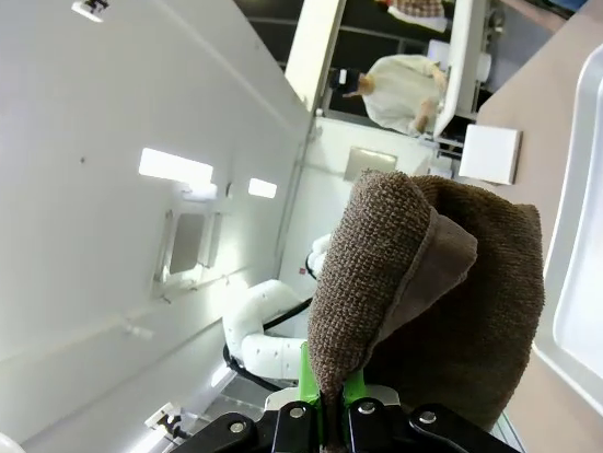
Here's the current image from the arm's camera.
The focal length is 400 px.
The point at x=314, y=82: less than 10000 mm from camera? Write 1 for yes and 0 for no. 1
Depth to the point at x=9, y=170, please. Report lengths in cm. roughly 143.6 cm
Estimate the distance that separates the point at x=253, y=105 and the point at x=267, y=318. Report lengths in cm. roughly 315.7 cm
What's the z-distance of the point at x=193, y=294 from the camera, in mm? roughly 3439 mm
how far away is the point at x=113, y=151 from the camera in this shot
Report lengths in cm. roughly 213.1 cm
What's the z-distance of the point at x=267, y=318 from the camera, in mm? roughly 1122 mm
